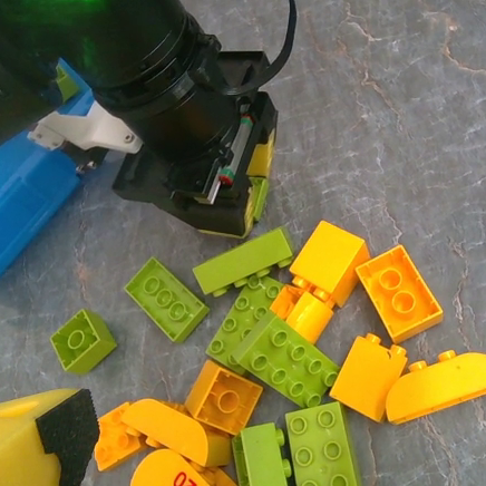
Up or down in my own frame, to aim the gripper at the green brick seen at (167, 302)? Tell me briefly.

Move down.

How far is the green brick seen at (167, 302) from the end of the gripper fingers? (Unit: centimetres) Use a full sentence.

The green brick seen at (167, 302) is located 23.2cm from the end effector's fingertips.

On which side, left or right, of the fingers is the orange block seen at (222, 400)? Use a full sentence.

Horizontally, the orange block seen at (222, 400) is offset from the gripper to the left.

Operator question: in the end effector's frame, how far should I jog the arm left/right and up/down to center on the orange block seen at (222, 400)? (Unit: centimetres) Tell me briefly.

It's 5.0cm left and 12.0cm down in the gripper's frame.

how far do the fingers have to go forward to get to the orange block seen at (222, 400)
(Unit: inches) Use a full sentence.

In the pointing direction, the distance still to close between the jaws and the orange block seen at (222, 400) is 4.8in.

